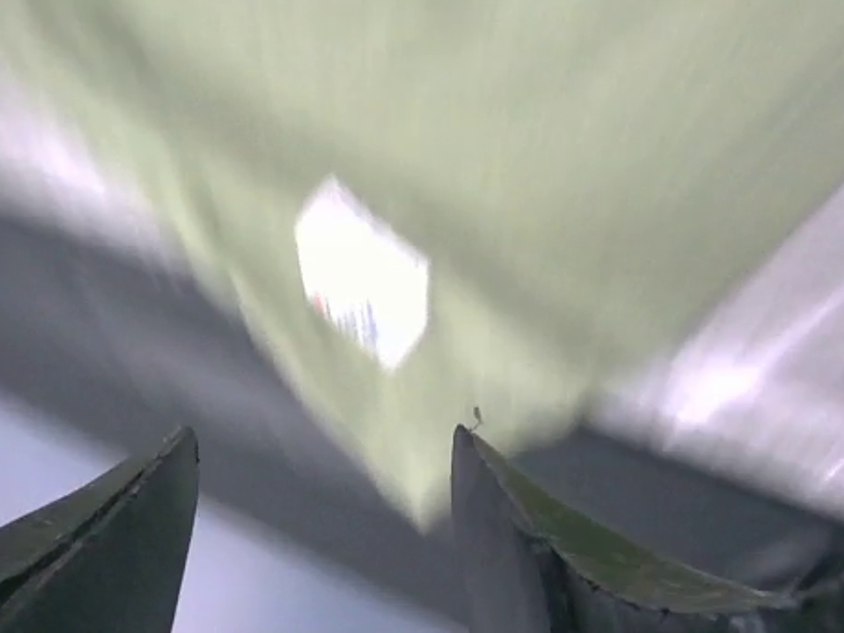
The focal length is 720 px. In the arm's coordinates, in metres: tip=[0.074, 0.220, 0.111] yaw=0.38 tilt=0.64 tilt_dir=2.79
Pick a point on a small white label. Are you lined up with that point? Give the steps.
Small white label: pixel (366, 279)
Spot straight below the gripper: (487, 291)
Error right in the image: about -0.042 m
Error up in the image: about -0.004 m
Image right, in the arm's axes = (cos(yaw), sin(yaw)) = (cos(0.38), sin(0.38)) = (0.929, 0.371)
Image up, in the arm's axes = (-sin(yaw), cos(yaw)) = (-0.371, 0.929)
Move = error right * image right + error up * image up = -0.042 * (0.929, 0.371) + (-0.004) * (-0.371, 0.929) = (-0.038, -0.019) m
Goal = tip + move = (0.074, 0.220) + (-0.038, -0.019) = (0.036, 0.201) m
Distance to move = sqrt((-0.038)^2 + (-0.019)^2) = 0.042 m
Lined up (within 0.02 m)? 0.042 >= 0.02, so no
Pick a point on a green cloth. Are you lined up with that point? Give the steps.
Green cloth: pixel (595, 114)
Spot straight below the gripper: (487, 291)
Error right in the image: about 0.026 m
Error up in the image: about 0.055 m
Image right, in the arm's axes = (cos(yaw), sin(yaw)) = (cos(0.38), sin(0.38)) = (0.929, 0.371)
Image up, in the arm's axes = (-sin(yaw), cos(yaw)) = (-0.371, 0.929)
Move = error right * image right + error up * image up = 0.026 * (0.929, 0.371) + 0.055 * (-0.371, 0.929) = (0.004, 0.061) m
Goal = tip + move = (0.074, 0.220) + (0.004, 0.061) = (0.078, 0.281) m
Distance to move = sqrt(0.004^2 + 0.061^2) = 0.061 m
Lined up (within 0.02 m)? 0.061 >= 0.02, so no
